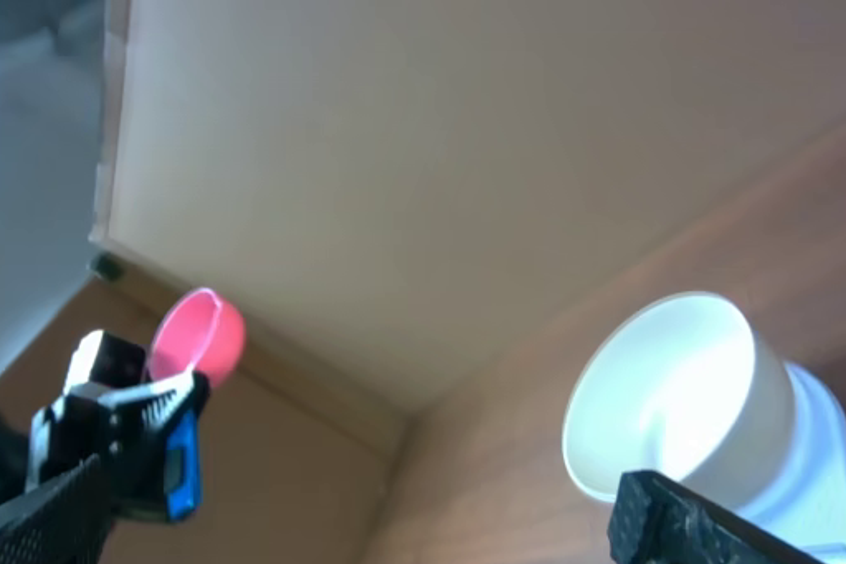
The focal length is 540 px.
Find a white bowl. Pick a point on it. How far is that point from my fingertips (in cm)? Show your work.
Where the fingertips would meet: at (368, 493), depth ≈ 9.5 cm
White bowl: at (681, 402), depth ≈ 43.1 cm
Ahead = object depth − fingertip depth = 43.1 − 9.5 = 33.6 cm
Right of the fingertips ≈ 25.3 cm
Down from the fingertips ≈ 5.1 cm
Straight-line distance = √(ahead² + right² + down²) = √(33.6² + 25.3² + 5.1²) = 42.4 cm
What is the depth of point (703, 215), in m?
0.624
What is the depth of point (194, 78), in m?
0.766
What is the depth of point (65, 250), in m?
2.491
